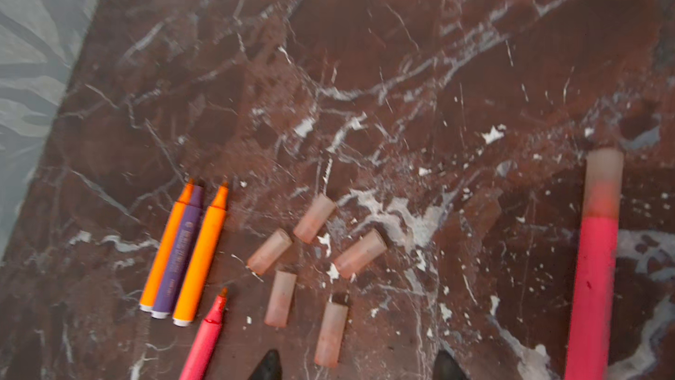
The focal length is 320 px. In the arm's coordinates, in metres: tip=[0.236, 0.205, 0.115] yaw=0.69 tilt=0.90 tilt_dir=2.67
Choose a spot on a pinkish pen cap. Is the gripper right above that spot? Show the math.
Pinkish pen cap: pixel (322, 206)
Spot straight below the gripper: (434, 333)
Error right in the picture ~ -0.075 m
Error up in the picture ~ 0.082 m
Picture right, in the arm's axes = (cos(yaw), sin(yaw)) = (cos(0.69), sin(0.69)) = (0.771, 0.637)
Picture up, in the arm's axes = (-sin(yaw), cos(yaw)) = (-0.637, 0.771)
Move = error right * picture right + error up * picture up = -0.075 * (0.771, 0.637) + 0.082 * (-0.637, 0.771) = (-0.110, 0.015) m
Target = tip + move = (0.236, 0.205) + (-0.110, 0.015) = (0.126, 0.220) m
Length of the move = sqrt((-0.110)**2 + 0.015**2) = 0.111 m
Lined up (within 0.02 m)? 0.111 >= 0.02, so no
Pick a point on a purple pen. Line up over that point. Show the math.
Purple pen: pixel (173, 276)
Spot straight below the gripper: (434, 333)
Error right in the picture ~ -0.234 m
Error up in the picture ~ 0.038 m
Picture right, in the arm's axes = (cos(yaw), sin(yaw)) = (cos(0.69), sin(0.69)) = (0.771, 0.637)
Picture up, in the arm's axes = (-sin(yaw), cos(yaw)) = (-0.637, 0.771)
Move = error right * picture right + error up * picture up = -0.234 * (0.771, 0.637) + 0.038 * (-0.637, 0.771) = (-0.205, -0.120) m
Target = tip + move = (0.236, 0.205) + (-0.205, -0.120) = (0.031, 0.085) m
Length of the move = sqrt((-0.205)**2 + (-0.120)**2) = 0.238 m
Lined up already (within 0.02 m)? 0.238 >= 0.02, so no
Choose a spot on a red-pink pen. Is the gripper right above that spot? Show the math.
Red-pink pen: pixel (210, 327)
Spot straight below the gripper: (434, 333)
Error right in the picture ~ -0.175 m
Error up in the picture ~ 0.000 m
Picture right, in the arm's axes = (cos(yaw), sin(yaw)) = (cos(0.69), sin(0.69)) = (0.771, 0.637)
Picture up, in the arm's axes = (-sin(yaw), cos(yaw)) = (-0.637, 0.771)
Move = error right * picture right + error up * picture up = -0.175 * (0.771, 0.637) + 0.000 * (-0.637, 0.771) = (-0.135, -0.111) m
Target = tip + move = (0.236, 0.205) + (-0.135, -0.111) = (0.101, 0.094) m
Length of the move = sqrt((-0.135)**2 + (-0.111)**2) = 0.175 m
Lined up (within 0.02 m)? 0.175 >= 0.02, so no
